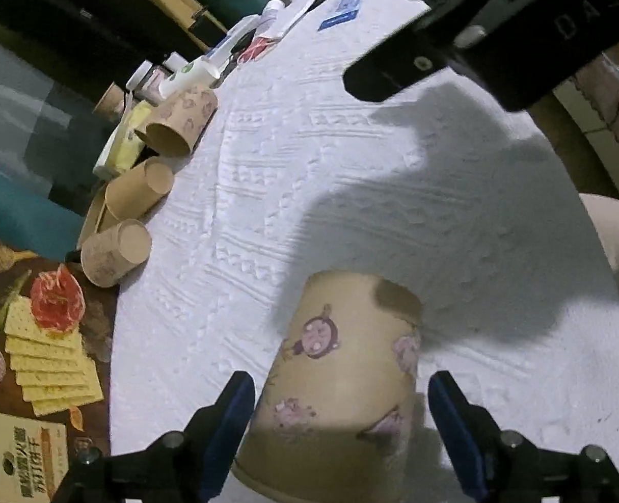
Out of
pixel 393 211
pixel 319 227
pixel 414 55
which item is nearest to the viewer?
pixel 414 55

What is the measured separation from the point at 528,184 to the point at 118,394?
43.1cm

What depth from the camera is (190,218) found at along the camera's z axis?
1.014ft

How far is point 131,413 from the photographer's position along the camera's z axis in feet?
0.873

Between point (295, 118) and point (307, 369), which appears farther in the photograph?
point (295, 118)

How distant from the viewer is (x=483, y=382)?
114 mm

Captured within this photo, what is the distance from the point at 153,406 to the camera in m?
0.244

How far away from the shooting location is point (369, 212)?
0.185 m

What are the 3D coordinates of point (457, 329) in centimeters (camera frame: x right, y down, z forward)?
(6.9, 3.5, 13.1)

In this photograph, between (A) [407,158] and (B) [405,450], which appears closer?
(B) [405,450]

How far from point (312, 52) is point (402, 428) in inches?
14.53

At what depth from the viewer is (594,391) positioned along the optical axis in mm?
82

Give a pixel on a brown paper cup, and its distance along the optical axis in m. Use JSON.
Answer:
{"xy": [343, 395], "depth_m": 0.088}

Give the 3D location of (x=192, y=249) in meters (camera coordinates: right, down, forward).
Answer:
(-0.112, -0.004, 0.284)

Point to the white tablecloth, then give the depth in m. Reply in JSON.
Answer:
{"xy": [394, 176], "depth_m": 0.185}

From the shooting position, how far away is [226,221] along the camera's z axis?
26.6 centimetres

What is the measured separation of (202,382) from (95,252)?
9.16 inches

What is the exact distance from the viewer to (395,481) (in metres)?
0.081

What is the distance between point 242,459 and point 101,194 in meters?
0.532
